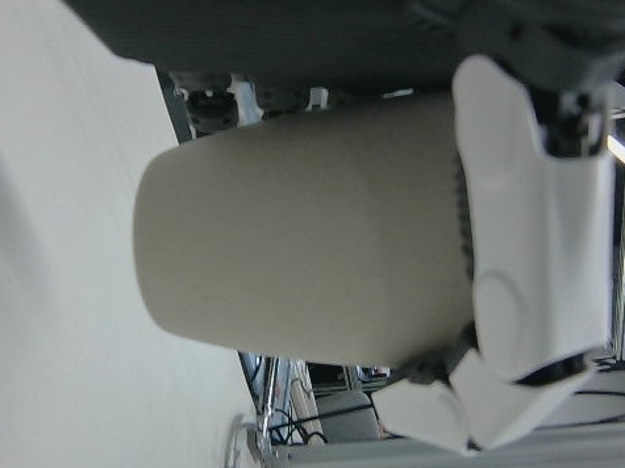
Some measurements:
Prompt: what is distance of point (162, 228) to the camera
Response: About 0.139 metres.

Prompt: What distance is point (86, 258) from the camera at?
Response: Its depth is about 0.349 metres.

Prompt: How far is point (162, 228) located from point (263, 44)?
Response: Somewhere around 0.062 metres.

